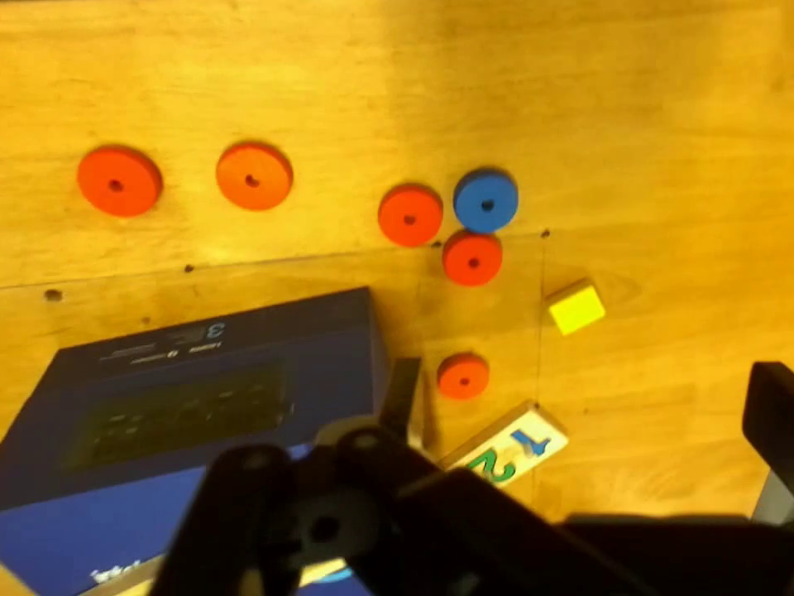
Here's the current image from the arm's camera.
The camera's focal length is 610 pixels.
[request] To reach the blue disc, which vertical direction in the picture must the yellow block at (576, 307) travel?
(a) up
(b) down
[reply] (a) up
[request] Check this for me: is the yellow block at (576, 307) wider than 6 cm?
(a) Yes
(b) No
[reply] (b) No
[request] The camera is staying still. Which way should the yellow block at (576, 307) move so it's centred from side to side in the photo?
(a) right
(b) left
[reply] (b) left
